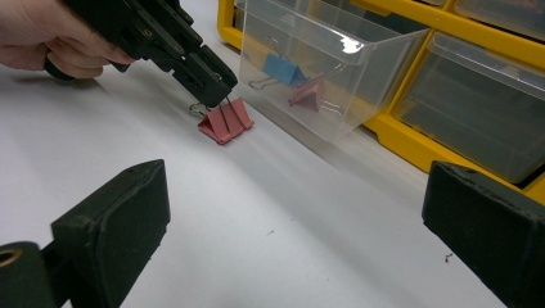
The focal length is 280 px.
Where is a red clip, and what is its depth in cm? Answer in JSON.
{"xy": [225, 121], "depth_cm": 22.8}
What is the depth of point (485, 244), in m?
0.072
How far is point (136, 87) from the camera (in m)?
0.264
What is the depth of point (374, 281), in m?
0.159
